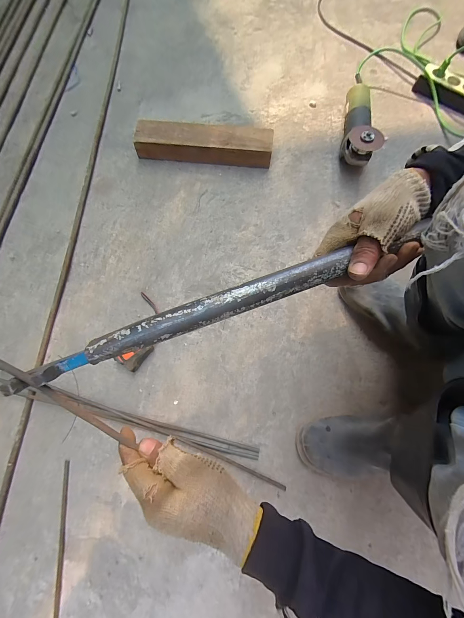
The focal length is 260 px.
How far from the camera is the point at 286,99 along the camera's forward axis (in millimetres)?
746

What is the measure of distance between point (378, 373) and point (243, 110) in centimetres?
77.5

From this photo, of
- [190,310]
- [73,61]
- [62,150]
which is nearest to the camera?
[190,310]

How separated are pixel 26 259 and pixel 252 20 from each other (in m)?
0.985

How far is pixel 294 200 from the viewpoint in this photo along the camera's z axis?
65.9cm

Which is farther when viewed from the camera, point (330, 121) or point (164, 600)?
point (330, 121)

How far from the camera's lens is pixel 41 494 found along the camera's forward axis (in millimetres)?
478

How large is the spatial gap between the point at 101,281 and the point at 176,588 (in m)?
0.604

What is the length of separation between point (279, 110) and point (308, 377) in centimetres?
73.7

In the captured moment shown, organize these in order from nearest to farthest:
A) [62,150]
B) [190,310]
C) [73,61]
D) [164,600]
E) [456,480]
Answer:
[456,480], [190,310], [164,600], [62,150], [73,61]

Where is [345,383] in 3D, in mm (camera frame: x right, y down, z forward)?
(236, 154, 537)

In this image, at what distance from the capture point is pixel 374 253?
0.834 ft

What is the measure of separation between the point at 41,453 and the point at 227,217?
0.632 metres

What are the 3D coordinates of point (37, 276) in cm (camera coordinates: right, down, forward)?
(-45.2, -7.5, 60.0)

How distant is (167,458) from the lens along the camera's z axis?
25.6cm

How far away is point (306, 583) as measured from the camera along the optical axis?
215mm

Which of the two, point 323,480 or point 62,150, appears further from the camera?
point 62,150

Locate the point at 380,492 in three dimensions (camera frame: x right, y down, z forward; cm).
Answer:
(27.8, 34.4, 48.5)

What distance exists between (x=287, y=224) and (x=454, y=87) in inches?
25.13

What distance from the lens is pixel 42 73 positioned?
75.4 centimetres

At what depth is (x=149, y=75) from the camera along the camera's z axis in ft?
2.395

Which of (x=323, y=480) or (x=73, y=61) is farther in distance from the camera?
(x=73, y=61)

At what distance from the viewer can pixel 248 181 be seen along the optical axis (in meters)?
0.673
